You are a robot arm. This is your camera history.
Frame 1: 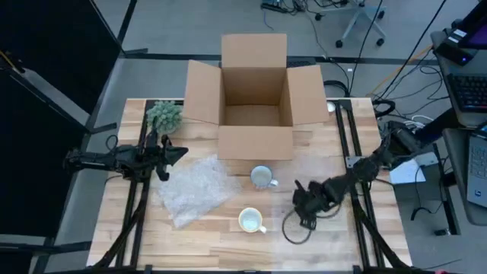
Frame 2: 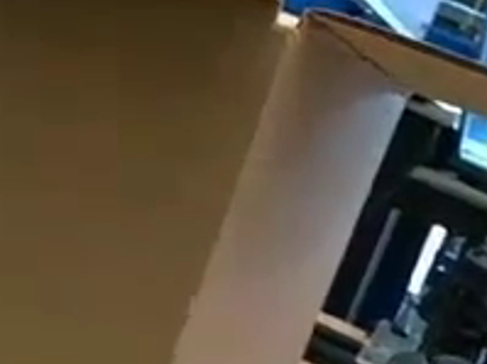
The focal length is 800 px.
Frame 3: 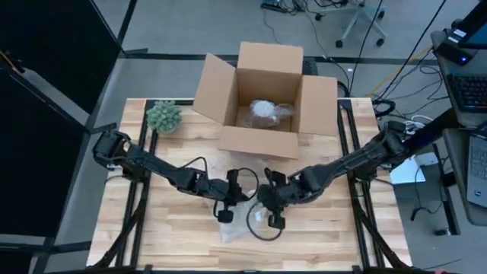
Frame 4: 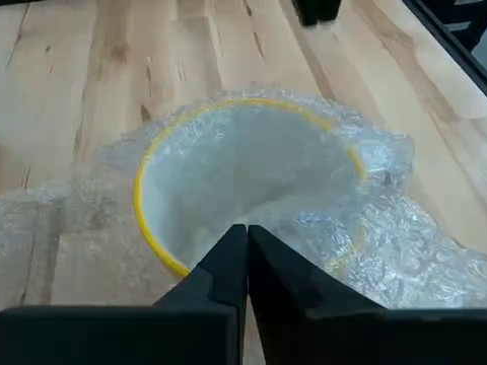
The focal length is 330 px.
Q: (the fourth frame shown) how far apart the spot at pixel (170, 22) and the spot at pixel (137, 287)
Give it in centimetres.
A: The real-world distance between the spot at pixel (170, 22) and the spot at pixel (137, 287) is approximately 34 centimeters.
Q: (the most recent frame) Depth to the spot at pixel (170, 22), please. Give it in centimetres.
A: Measured from the camera, the spot at pixel (170, 22) is 41 centimeters away.
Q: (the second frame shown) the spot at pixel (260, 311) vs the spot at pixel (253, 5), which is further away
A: Out of the spot at pixel (260, 311) and the spot at pixel (253, 5), the one further from the camera is the spot at pixel (260, 311).
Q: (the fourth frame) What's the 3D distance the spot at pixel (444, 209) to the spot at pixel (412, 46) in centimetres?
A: In the real scene, the spot at pixel (444, 209) and the spot at pixel (412, 46) are separated by 22 centimeters, point to point.
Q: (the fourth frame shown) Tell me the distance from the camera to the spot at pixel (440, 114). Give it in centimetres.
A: Seen from the camera, the spot at pixel (440, 114) lies at a depth of 33 centimeters.
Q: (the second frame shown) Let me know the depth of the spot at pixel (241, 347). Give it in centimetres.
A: The camera depth at the spot at pixel (241, 347) is 29 centimeters.
